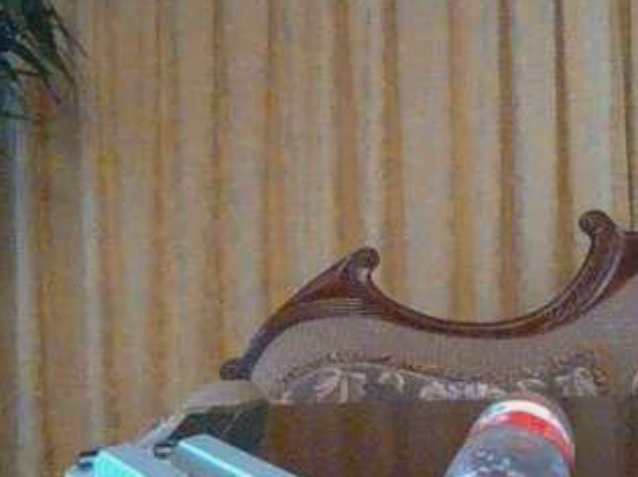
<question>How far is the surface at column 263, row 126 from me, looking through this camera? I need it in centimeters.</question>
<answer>248.6 centimeters.</answer>
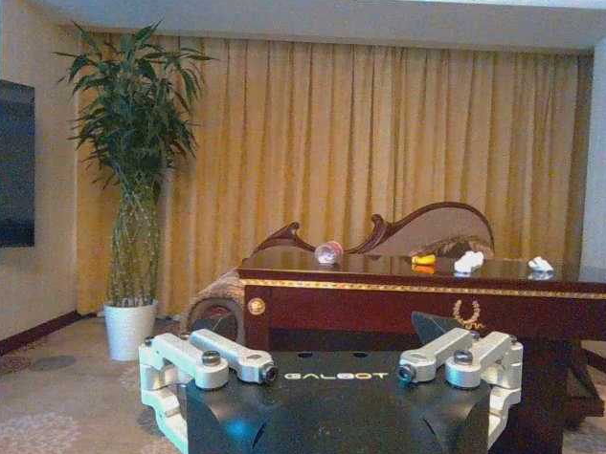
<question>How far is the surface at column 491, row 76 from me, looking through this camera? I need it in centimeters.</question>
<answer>311.9 centimeters.</answer>
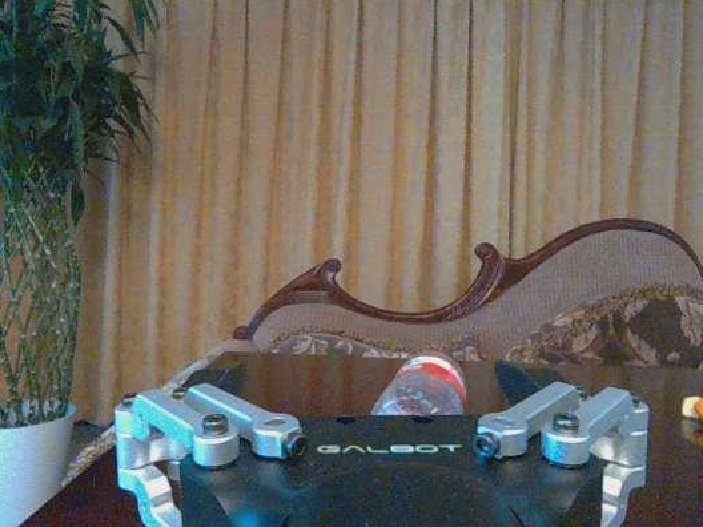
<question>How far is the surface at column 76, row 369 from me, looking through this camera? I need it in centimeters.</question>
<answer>243.9 centimeters.</answer>
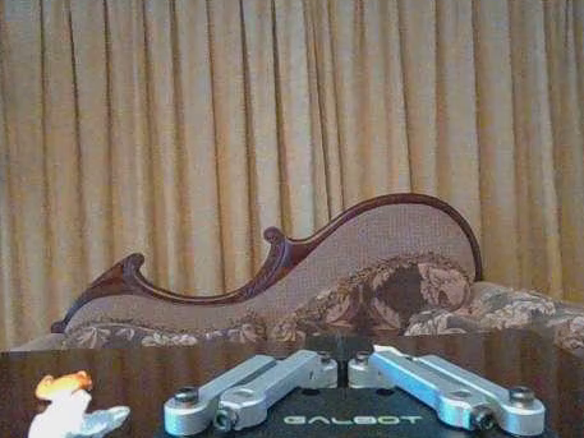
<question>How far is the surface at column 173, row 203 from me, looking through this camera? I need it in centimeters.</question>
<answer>253.4 centimeters.</answer>
